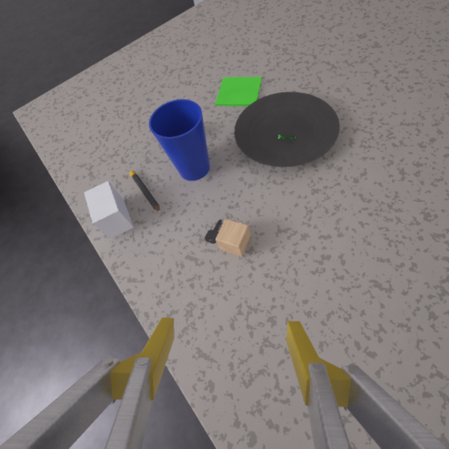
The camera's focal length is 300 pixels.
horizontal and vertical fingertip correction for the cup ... 0.066m left, 0.117m up.
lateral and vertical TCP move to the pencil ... 0.149m left, 0.044m up.
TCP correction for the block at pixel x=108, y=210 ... 0.186m left, 0.022m up.
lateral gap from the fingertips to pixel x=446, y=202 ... 0.307m right.
